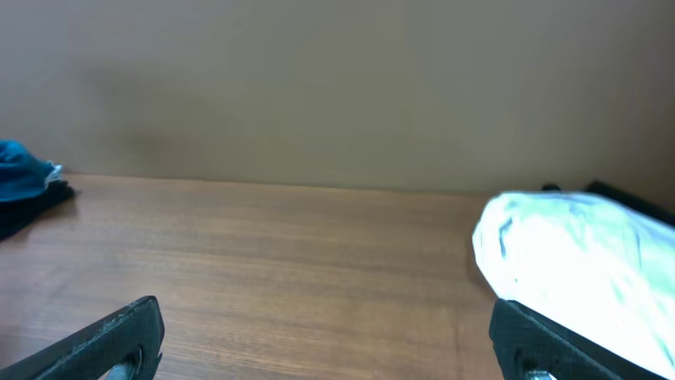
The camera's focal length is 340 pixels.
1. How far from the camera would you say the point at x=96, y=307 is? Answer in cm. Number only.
36.6
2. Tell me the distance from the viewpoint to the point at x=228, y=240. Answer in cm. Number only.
48.3
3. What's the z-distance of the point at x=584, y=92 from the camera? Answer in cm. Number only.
50.7
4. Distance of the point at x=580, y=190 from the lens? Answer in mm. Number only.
581
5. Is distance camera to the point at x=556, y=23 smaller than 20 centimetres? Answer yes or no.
No
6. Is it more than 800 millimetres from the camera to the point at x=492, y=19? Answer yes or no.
No
